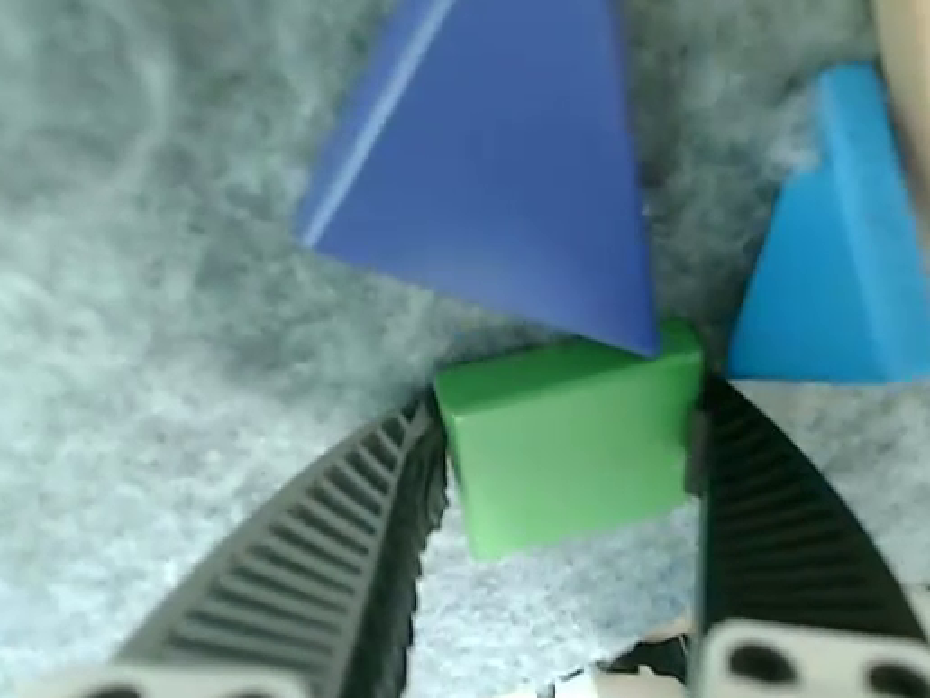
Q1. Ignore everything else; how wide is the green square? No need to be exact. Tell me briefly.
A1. Best guess: 34 millimeters.

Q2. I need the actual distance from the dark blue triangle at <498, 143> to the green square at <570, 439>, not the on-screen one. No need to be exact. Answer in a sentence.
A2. They're about 48 millimeters apart.

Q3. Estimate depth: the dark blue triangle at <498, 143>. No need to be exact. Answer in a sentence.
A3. The dark blue triangle at <498, 143> sits about 77 millimeters away.

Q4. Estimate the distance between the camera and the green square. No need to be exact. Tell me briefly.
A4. Estimated at 110 millimeters.

